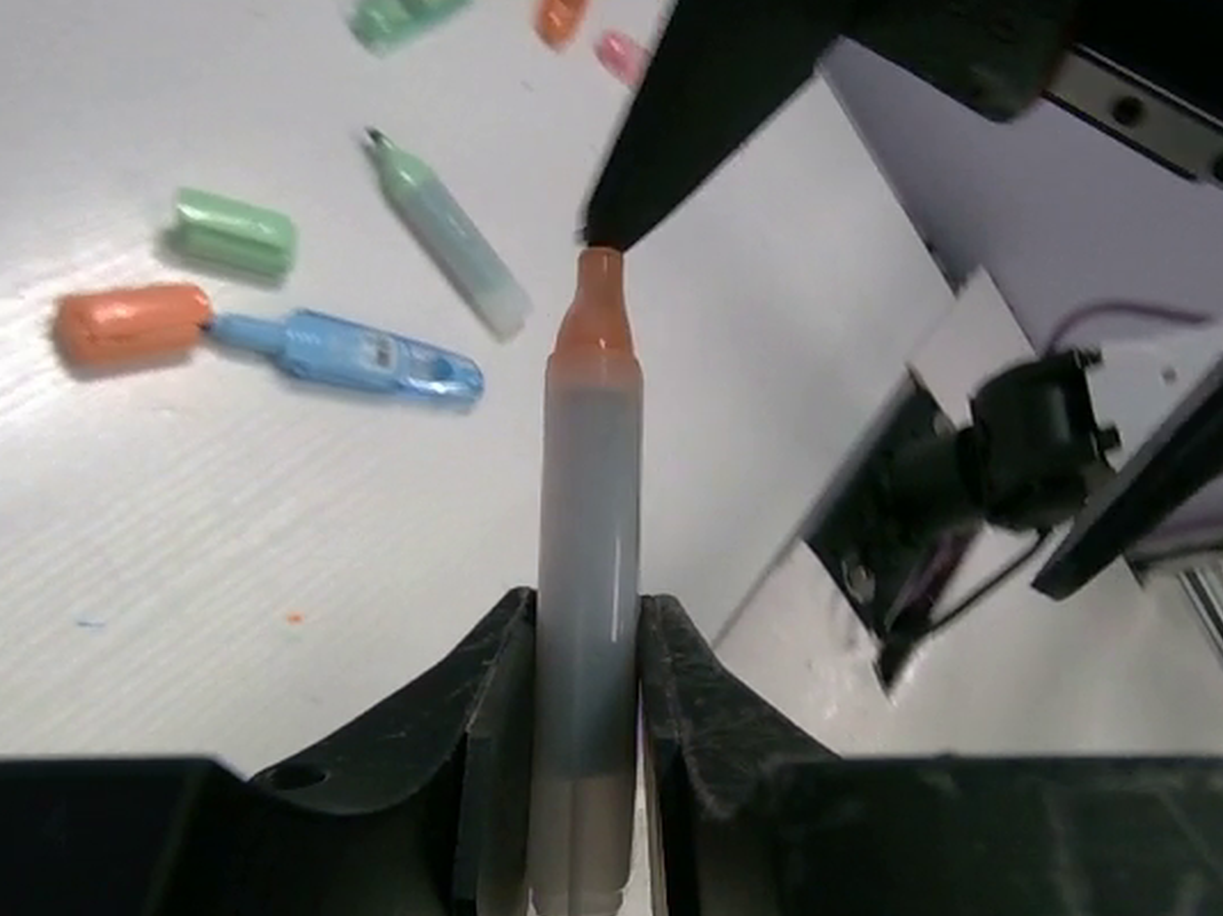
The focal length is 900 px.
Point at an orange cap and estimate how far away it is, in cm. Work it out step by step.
Location: (133, 324)
Endpoints: (128, 290), (137, 361)
Apparent size = √((137 − 128)² + (361 − 290)²) = 72 px
True size ≈ 2.3 cm
Distance = focal length × true size / apparent size = 900 × 2.3 / 72 = 28.8 cm
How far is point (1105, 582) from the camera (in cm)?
76.2
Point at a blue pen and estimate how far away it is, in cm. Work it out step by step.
Location: (312, 346)
Endpoints: (213, 318), (480, 393)
Apparent size = √((480 − 213)² + (393 − 318)²) = 277 px
True size ≈ 10.8 cm
Distance = focal length × true size / apparent size = 900 × 10.8 / 277 = 35.1 cm
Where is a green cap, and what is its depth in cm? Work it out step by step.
Location: (221, 232)
Endpoints: (225, 265), (242, 201)
Apparent size = √((242 − 225)² + (265 − 201)²) = 66 px
True size ≈ 2.5 cm
Distance = focal length × true size / apparent size = 900 × 2.5 / 66 = 34.1 cm
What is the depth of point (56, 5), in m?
0.321
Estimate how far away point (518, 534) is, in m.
0.389
